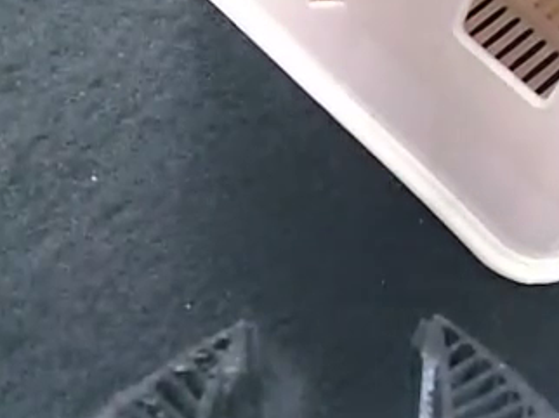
Check: point (x=271, y=229) nearer than 10 inches to camera? Reply YES or NO.

YES

Less than 15 inches between the lens and point (x=346, y=113)? Reply YES or NO.

YES

how far away is point (x=266, y=84) from the camera in this shot

It's 7.9 inches away.

